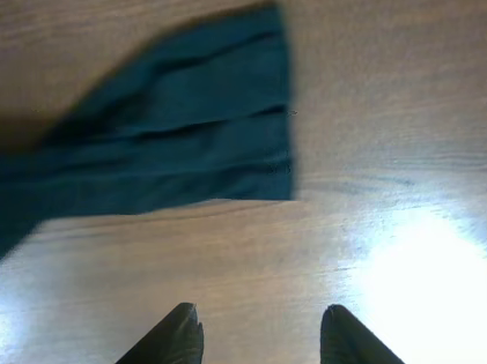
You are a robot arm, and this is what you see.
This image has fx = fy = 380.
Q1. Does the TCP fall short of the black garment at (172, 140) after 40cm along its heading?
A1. No.

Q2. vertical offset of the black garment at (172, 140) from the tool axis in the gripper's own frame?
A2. Down by 2.5cm.

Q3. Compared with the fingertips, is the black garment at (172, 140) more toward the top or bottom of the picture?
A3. Top.

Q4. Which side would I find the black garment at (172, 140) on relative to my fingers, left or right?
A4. left

